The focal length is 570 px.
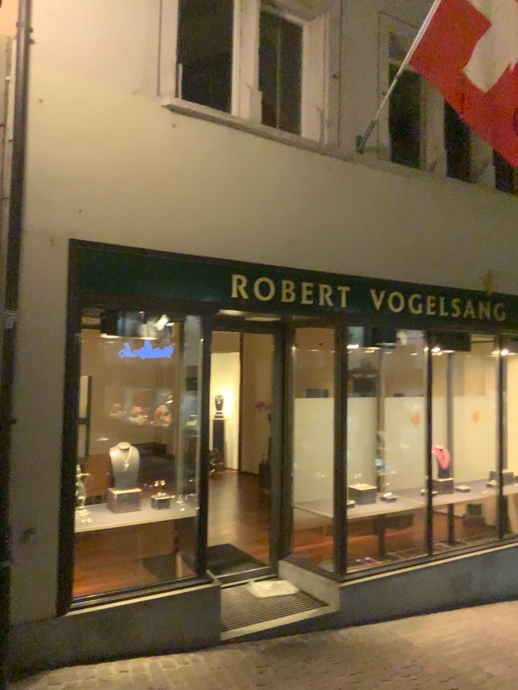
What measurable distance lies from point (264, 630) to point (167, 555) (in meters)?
1.01

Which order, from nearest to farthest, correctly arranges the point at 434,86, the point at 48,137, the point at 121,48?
the point at 48,137, the point at 121,48, the point at 434,86

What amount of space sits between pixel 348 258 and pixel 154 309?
180 centimetres

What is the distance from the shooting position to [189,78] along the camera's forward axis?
4340mm

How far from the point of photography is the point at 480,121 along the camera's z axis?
4.15 m

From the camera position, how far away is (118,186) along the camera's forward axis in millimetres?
4027

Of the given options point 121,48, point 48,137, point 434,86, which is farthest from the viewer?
point 434,86

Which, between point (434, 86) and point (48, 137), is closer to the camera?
point (48, 137)

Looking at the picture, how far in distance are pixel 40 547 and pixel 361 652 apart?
2.53 metres

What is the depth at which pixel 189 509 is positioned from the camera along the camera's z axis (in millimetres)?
4469

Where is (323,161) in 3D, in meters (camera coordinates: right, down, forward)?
(0.57, -1.53, 4.98)

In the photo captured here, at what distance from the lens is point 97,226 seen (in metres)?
3.94

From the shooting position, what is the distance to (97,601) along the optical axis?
12.7ft

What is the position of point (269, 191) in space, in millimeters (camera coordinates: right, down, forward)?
(98, -1200, 4699)

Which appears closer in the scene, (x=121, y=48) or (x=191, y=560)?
(x=121, y=48)

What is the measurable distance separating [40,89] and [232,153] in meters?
1.46

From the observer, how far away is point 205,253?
14.4ft

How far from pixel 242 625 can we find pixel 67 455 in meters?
2.01

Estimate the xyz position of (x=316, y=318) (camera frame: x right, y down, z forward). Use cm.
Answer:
(50, -17, 494)

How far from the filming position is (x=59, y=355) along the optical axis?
3773 millimetres

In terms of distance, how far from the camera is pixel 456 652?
4.54 metres

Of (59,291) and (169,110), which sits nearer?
(59,291)

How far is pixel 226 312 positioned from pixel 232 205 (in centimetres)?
85
